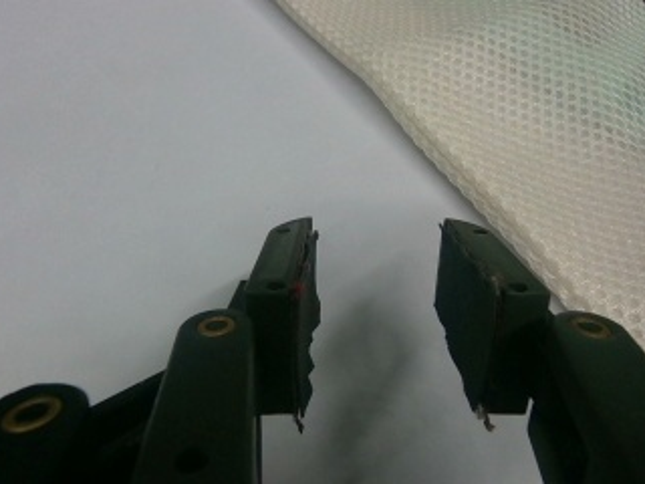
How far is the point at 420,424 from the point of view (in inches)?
4.35

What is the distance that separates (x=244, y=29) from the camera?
0.636 feet

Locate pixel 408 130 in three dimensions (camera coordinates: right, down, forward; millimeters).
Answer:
(31, -40, 157)

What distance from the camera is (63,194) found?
5.91 inches

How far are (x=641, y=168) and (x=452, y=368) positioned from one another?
10.0cm

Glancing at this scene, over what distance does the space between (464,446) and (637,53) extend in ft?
0.55

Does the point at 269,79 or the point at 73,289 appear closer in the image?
the point at 73,289

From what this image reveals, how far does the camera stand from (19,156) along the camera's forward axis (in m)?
0.16

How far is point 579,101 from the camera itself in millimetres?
158

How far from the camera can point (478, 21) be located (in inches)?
6.86

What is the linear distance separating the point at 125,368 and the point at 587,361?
11.0 centimetres

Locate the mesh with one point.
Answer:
[563,130]

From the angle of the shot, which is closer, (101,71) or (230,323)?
(230,323)

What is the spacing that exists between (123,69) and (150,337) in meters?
0.12

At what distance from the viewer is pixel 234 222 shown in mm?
143

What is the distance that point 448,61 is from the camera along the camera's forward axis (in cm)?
16.4

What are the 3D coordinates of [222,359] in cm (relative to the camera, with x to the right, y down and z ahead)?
(-1.4, 1.7, 6.4)

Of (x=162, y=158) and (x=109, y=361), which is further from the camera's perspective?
(x=162, y=158)
